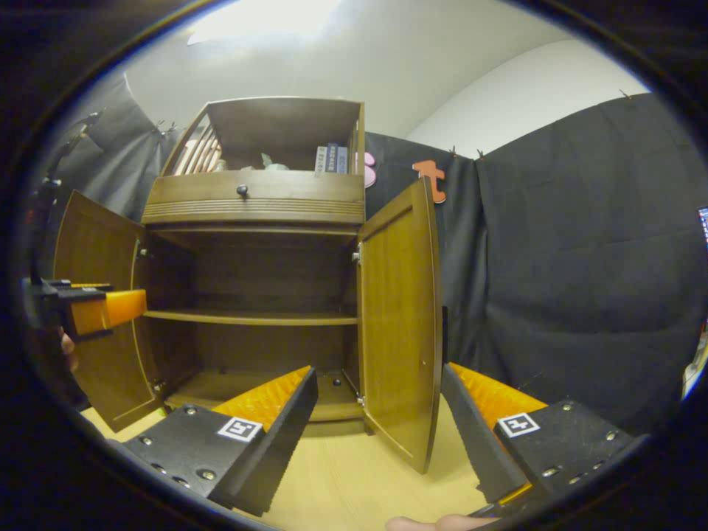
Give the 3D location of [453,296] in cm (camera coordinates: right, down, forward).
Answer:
(44.0, 15.4, 97.3)

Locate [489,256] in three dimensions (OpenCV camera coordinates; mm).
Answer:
(677, -57, 1052)

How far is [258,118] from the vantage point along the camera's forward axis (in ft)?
2.202

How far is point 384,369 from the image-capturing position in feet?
1.229

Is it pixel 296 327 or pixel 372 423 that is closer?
pixel 372 423

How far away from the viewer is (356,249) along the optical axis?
21.63 inches

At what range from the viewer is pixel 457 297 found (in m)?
0.975

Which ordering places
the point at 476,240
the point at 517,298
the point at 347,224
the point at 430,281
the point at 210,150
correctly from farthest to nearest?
the point at 476,240, the point at 517,298, the point at 210,150, the point at 347,224, the point at 430,281

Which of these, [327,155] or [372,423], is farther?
[327,155]

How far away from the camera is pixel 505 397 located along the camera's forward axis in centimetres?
8.5

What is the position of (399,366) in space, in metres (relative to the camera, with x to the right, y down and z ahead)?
(0.066, 0.174, 0.323)

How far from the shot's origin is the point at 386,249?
38.5 centimetres

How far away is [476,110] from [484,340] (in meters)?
2.042

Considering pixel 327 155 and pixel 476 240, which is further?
pixel 476 240

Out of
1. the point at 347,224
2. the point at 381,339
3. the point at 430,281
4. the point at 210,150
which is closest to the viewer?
the point at 430,281

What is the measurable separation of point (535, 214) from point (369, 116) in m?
2.415

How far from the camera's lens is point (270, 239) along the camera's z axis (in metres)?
0.607

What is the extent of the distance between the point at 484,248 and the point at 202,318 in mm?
1200

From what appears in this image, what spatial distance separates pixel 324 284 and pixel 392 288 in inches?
21.51

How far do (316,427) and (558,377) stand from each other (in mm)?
950

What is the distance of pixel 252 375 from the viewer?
71.6cm

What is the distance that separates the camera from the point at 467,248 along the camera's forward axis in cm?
103.3

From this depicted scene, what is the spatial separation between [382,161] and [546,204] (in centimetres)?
81.3
